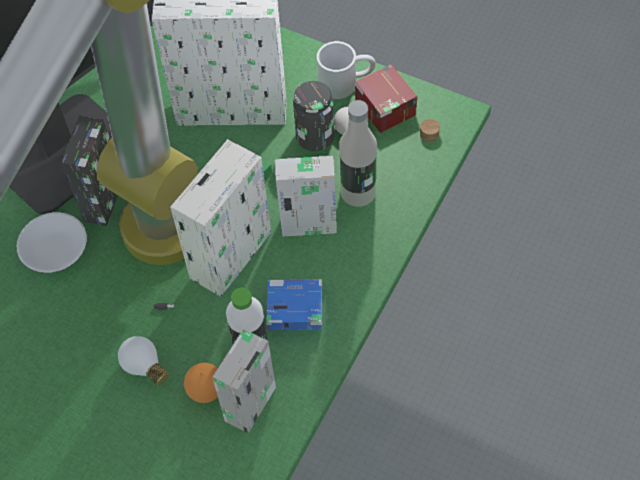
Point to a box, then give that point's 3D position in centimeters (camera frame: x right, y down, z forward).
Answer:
(223, 217), at (-14.4, -3.4, 164.1)

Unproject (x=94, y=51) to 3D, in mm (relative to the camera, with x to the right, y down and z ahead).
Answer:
(-297, -249, 1451)

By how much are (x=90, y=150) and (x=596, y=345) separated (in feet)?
4.914

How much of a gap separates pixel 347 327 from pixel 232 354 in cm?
26.1

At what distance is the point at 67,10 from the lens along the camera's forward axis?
129.7 cm

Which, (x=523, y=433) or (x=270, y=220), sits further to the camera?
(x=523, y=433)

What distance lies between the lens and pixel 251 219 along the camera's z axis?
5.706 feet

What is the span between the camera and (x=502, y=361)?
106.60 inches

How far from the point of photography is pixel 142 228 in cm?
178.5

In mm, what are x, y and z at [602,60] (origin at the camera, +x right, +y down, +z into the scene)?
(818, -520, 3187)

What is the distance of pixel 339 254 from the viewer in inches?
71.51

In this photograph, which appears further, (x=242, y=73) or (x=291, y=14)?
(x=291, y=14)

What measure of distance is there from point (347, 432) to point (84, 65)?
1185mm

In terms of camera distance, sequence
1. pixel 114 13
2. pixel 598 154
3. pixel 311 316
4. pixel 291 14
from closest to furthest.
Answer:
pixel 114 13
pixel 311 316
pixel 598 154
pixel 291 14

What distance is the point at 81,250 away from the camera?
5.932 feet

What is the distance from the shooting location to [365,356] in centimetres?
272.7

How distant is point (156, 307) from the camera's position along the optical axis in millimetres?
1767

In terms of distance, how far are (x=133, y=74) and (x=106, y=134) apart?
0.332 meters
